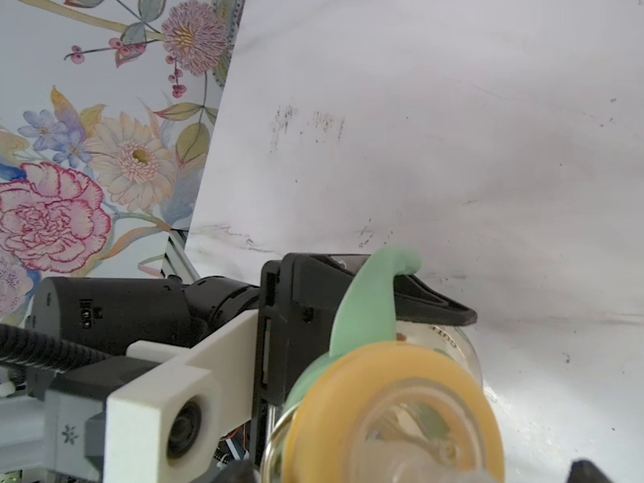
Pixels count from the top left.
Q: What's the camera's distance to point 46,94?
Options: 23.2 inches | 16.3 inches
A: 23.2 inches
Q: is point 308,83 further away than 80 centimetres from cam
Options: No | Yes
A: No
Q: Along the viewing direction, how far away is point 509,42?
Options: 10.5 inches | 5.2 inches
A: 10.5 inches
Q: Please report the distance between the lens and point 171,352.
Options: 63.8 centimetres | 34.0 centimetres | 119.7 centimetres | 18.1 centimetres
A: 18.1 centimetres
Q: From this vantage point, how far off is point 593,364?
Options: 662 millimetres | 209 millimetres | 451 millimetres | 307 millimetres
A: 209 millimetres
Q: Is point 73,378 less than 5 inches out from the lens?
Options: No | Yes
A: No
